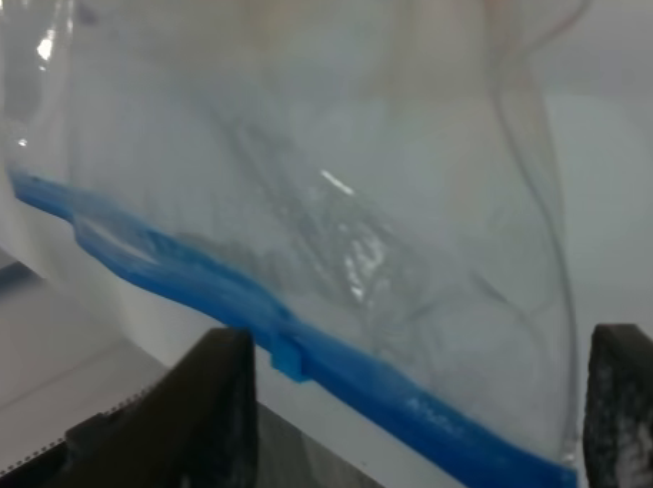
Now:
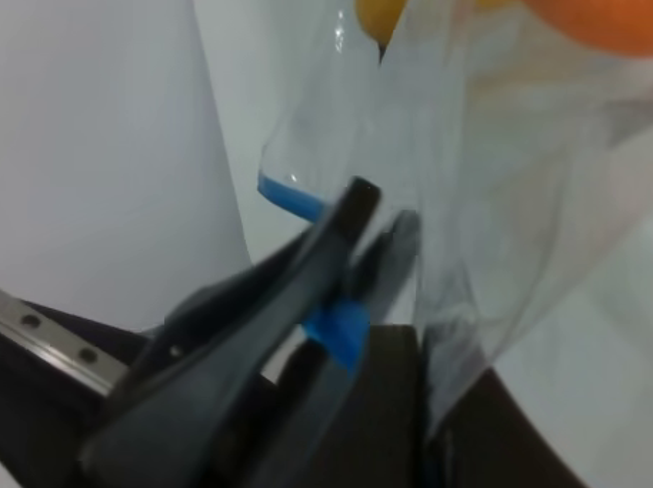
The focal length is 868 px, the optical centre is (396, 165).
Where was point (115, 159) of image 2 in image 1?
out of view
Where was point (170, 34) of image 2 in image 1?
out of view
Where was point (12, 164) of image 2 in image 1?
out of view
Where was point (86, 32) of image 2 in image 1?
out of view
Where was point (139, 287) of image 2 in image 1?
out of view
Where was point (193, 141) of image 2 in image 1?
out of view
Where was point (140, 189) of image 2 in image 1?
out of view
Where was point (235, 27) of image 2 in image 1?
out of view
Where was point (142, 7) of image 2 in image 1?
out of view
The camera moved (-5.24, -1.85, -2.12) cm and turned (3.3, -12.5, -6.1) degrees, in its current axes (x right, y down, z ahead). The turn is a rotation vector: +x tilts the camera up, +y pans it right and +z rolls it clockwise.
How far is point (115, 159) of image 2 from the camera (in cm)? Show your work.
In image 1: out of view, so can't triangulate
Depth ≈ 87.6 cm
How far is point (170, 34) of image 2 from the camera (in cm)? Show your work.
In image 1: out of view, so can't triangulate
Depth ≈ 86.4 cm
